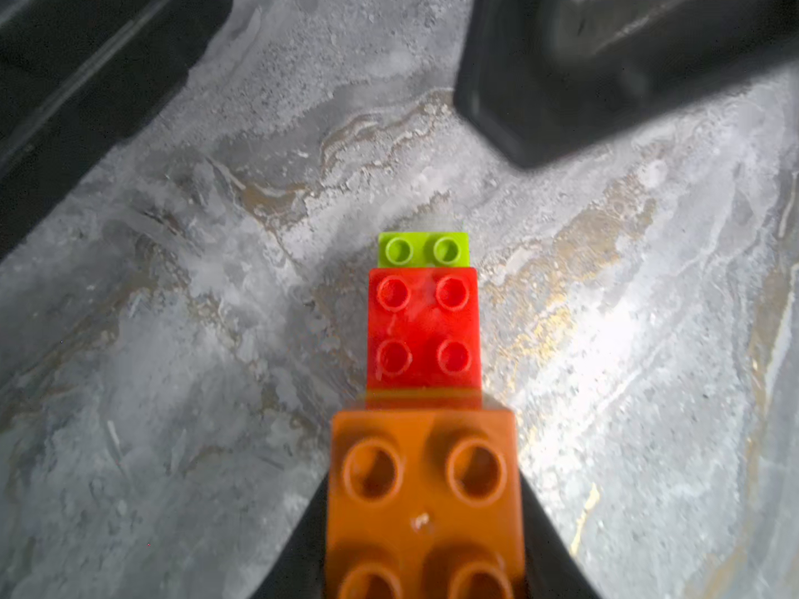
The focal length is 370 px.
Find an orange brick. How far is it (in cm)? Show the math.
Position in the image: (426, 542)
Opposite edges: (328, 512), (520, 512)
Size in the image = 520 − 328 = 192 px
True size ≈ 3.2 cm
Distance from the camera = focal length × true size ÷ size in the image = 370 × 3.2 ÷ 192 = 6.2 cm
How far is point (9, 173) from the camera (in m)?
0.128
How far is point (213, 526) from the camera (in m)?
0.142
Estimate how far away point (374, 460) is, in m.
0.065
